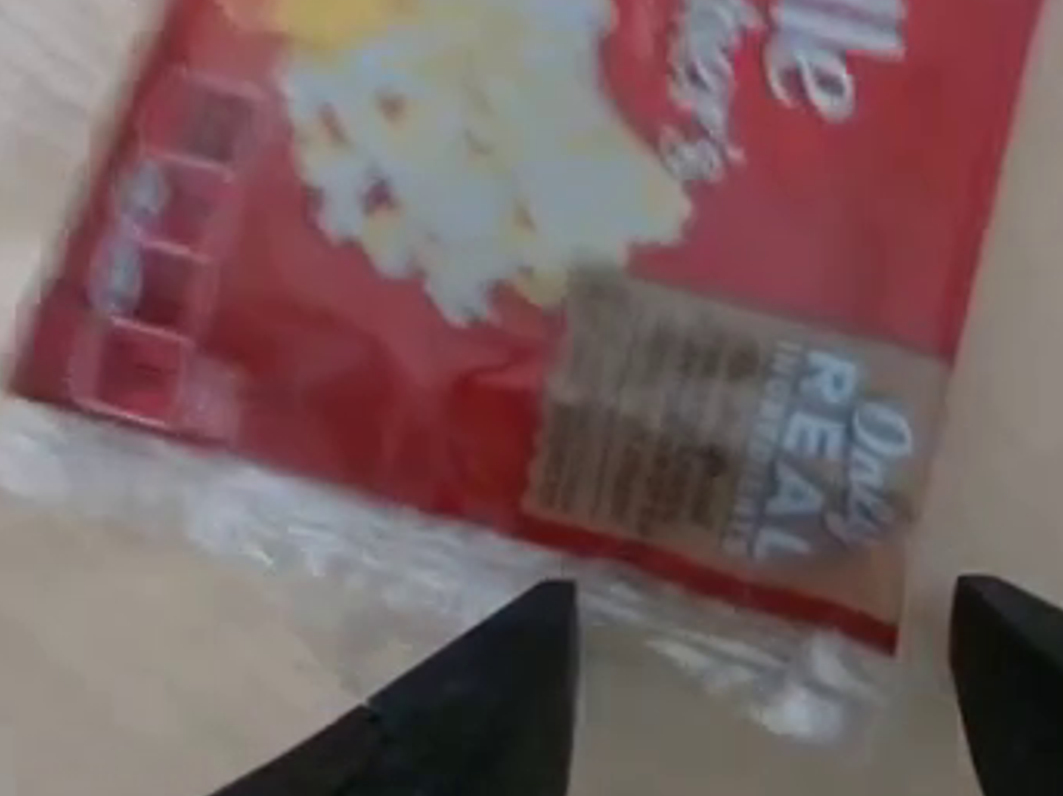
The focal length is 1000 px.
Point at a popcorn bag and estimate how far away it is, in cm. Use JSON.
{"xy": [519, 258], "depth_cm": 10.6}
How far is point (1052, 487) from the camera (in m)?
0.110
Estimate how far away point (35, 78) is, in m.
0.128
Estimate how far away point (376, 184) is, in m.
0.108
